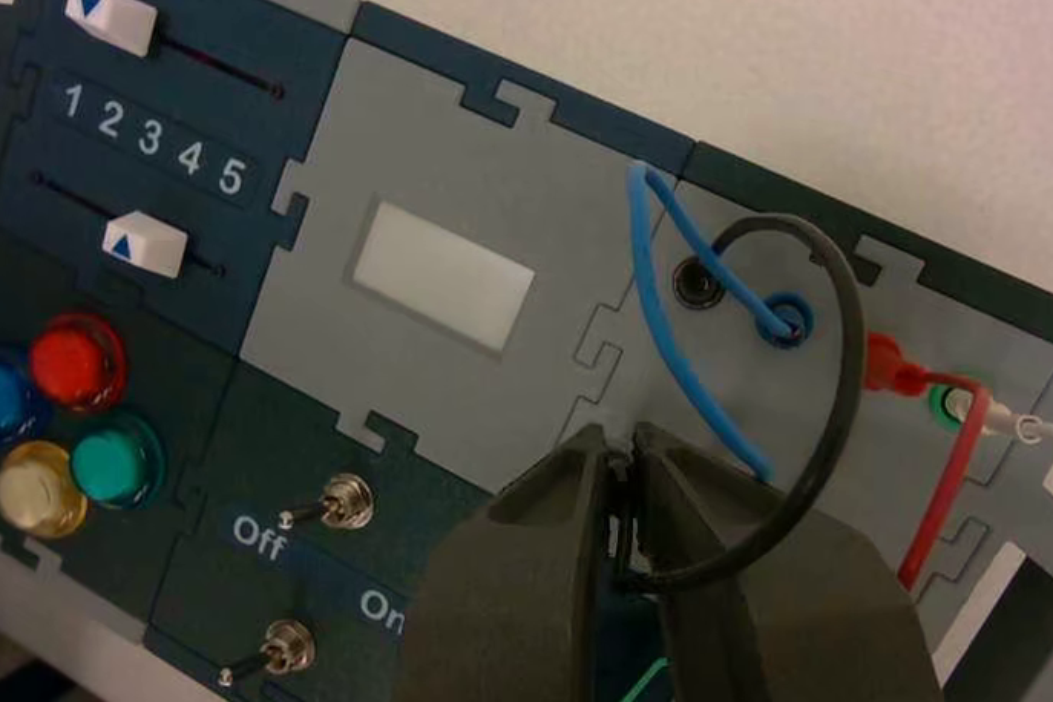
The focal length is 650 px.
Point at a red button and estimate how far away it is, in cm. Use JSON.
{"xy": [75, 356], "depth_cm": 19.8}
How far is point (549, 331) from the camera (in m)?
0.174
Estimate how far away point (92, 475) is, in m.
0.200
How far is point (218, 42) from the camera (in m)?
0.184
